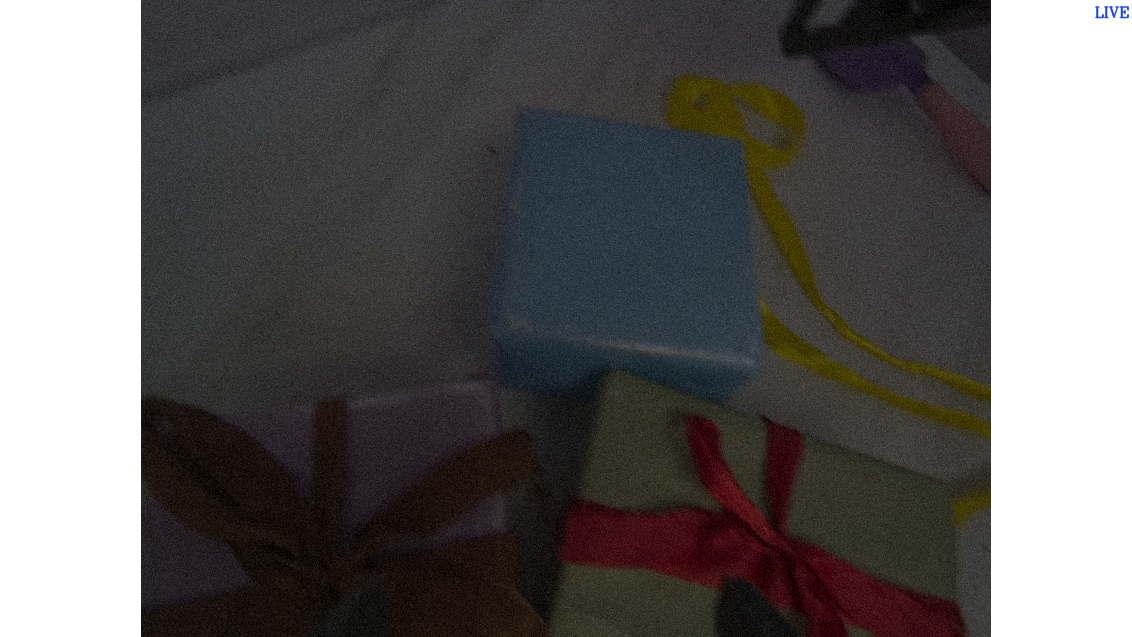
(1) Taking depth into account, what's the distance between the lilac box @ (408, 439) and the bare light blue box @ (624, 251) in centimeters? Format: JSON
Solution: {"estimate_cm": 13.0}
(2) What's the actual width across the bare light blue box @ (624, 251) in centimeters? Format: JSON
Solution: {"estimate_cm": 13.0}
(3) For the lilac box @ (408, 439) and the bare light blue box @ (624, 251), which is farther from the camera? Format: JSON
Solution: {"estimate": "bare light blue box"}
